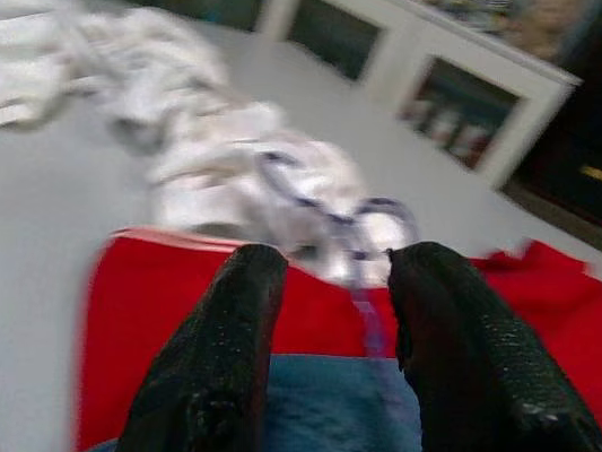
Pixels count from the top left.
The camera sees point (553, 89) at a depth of 108 centimeters.
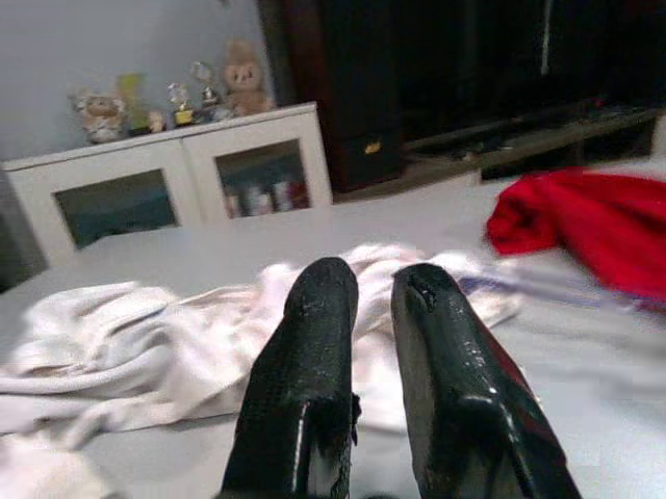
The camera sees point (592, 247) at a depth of 41 centimeters.
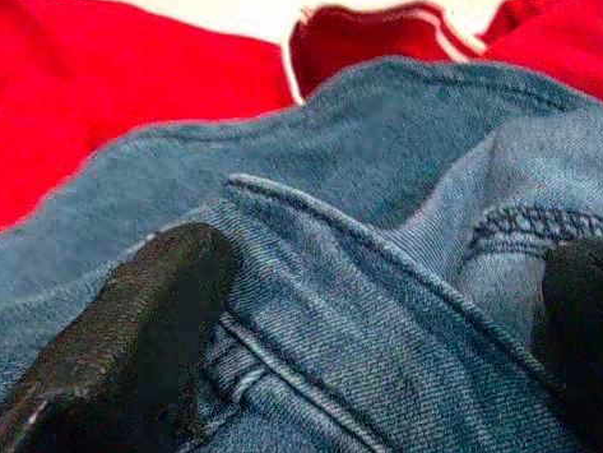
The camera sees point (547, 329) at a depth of 9 centimeters.
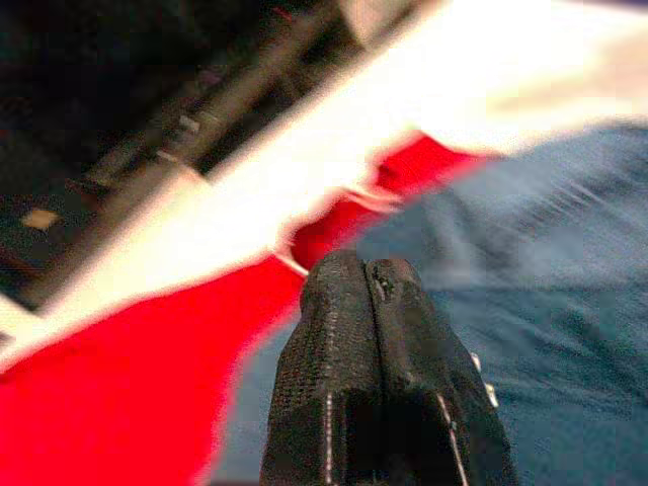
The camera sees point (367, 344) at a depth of 6 centimeters.
